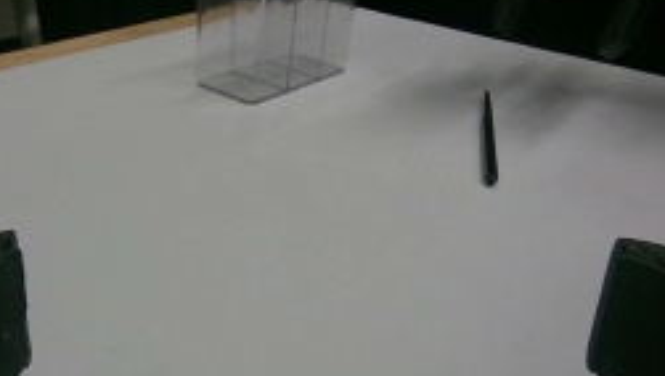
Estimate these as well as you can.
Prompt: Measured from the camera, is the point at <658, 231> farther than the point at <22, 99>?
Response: No.

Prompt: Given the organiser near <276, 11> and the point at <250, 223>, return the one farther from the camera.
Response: Of the organiser near <276, 11> and the point at <250, 223>, the more distant from the viewpoint is the organiser near <276, 11>.

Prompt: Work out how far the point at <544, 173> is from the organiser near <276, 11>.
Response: Taking depth into account, the point at <544, 173> and the organiser near <276, 11> are 8.1 inches apart.

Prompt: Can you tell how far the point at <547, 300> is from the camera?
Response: Seen from the camera, the point at <547, 300> lies at a depth of 10.5 inches.

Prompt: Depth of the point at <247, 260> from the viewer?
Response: From the viewpoint of this photo, the point at <247, 260> is 10.2 inches away.

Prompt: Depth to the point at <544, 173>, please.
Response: The point at <544, 173> is at a depth of 15.0 inches.

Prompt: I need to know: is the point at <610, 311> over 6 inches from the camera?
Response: No.

